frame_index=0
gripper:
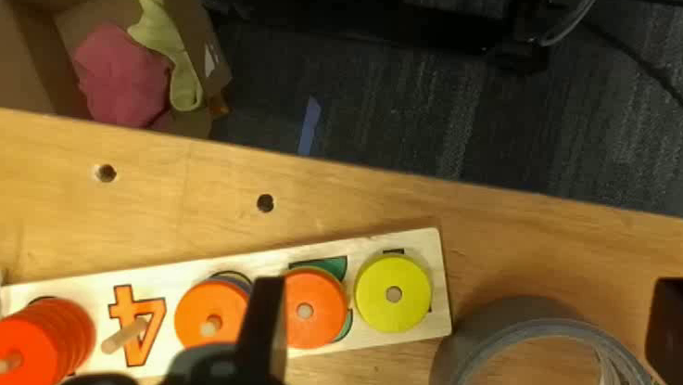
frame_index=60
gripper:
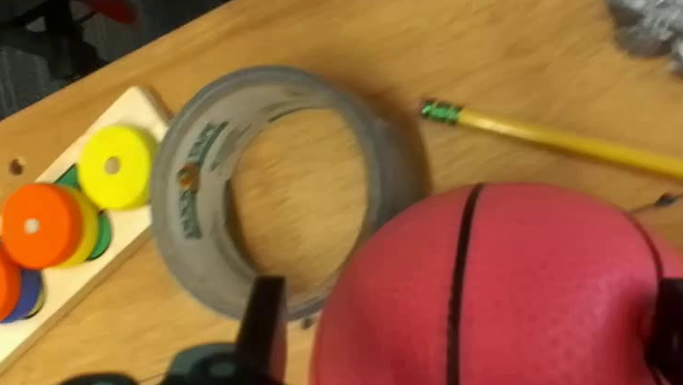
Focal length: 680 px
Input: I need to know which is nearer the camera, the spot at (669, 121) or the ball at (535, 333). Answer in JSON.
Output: {"estimate": "ball at (535, 333)"}
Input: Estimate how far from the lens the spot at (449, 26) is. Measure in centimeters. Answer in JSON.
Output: {"estimate_cm": 26.6}
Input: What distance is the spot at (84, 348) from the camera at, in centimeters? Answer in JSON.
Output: {"estimate_cm": 31.4}
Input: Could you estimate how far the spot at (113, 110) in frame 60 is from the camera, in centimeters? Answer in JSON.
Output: {"estimate_cm": 29.6}
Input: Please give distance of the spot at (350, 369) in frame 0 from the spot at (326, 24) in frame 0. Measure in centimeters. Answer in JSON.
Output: {"estimate_cm": 94.4}
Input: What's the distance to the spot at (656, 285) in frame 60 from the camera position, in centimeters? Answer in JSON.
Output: {"estimate_cm": 15.9}
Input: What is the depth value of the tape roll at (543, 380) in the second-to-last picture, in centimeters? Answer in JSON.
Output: {"estimate_cm": 33.6}
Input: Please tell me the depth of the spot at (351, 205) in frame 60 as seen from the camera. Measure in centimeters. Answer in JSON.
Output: {"estimate_cm": 27.6}
